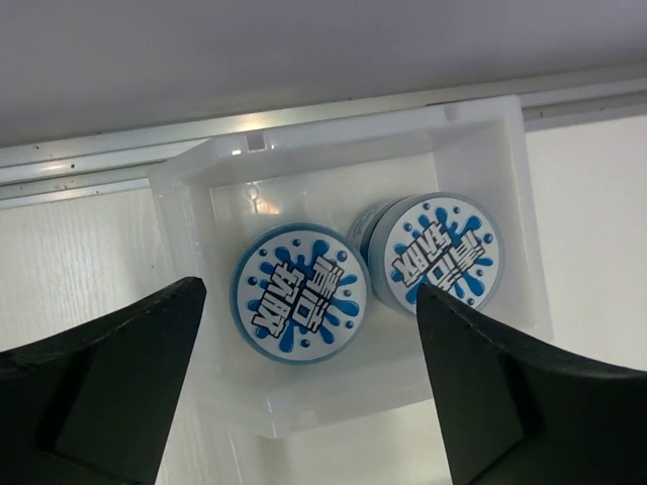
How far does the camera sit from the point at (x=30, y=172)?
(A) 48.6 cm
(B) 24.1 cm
B
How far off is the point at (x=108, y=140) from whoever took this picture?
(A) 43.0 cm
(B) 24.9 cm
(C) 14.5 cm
B
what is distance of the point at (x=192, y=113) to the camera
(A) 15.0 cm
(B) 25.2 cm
B
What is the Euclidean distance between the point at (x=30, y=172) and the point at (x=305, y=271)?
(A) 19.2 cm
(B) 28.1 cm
A
